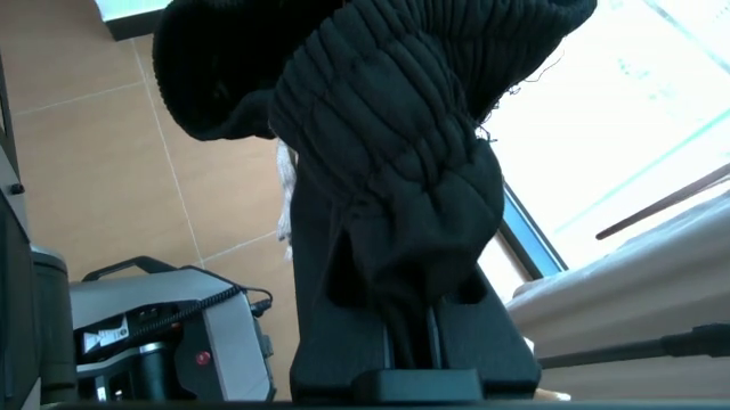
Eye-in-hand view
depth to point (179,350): 829 millimetres
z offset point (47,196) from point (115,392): 382 millimetres
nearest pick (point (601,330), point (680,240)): point (680,240)
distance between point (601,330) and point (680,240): 310 millimetres
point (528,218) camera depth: 1270 millimetres
